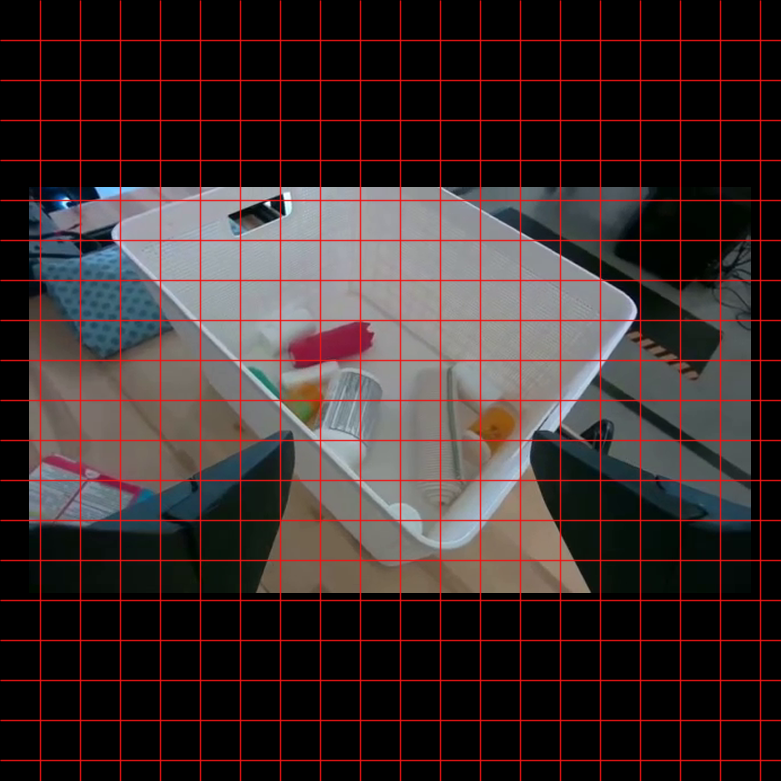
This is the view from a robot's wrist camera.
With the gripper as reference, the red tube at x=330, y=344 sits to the left.
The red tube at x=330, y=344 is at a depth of 0.49 m.
